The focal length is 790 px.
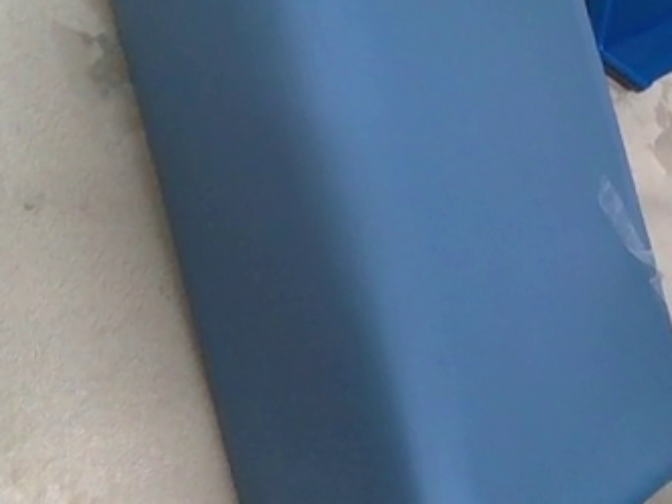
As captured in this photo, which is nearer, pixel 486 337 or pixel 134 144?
pixel 486 337

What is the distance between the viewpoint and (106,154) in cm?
22.2

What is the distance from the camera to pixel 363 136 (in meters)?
0.188

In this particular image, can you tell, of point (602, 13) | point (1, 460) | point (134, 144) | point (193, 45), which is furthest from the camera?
point (602, 13)

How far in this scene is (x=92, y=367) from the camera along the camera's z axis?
20.3cm

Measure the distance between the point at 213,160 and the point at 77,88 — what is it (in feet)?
0.158

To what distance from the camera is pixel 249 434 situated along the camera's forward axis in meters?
0.211

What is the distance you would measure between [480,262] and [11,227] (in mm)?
119

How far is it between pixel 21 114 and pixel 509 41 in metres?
0.137

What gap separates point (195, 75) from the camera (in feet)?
0.676

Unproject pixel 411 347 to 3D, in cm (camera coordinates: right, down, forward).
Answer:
(1.7, 2.2, 18.2)

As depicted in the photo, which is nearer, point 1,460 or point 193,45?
point 1,460

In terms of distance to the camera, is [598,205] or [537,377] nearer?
[537,377]

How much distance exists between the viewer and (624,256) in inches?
9.95

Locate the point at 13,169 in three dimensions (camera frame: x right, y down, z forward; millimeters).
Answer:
(-83, -21, 202)

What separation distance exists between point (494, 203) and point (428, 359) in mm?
51

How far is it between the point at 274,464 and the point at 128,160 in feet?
0.312

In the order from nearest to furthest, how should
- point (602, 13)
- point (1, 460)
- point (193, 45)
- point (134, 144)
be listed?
point (1, 460)
point (193, 45)
point (134, 144)
point (602, 13)

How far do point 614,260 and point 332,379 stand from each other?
0.109m

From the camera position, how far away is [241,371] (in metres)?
0.209

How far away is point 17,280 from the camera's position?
0.641 feet

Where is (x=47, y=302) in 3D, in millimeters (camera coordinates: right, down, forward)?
(-74, 13, 199)

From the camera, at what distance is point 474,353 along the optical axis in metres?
0.194
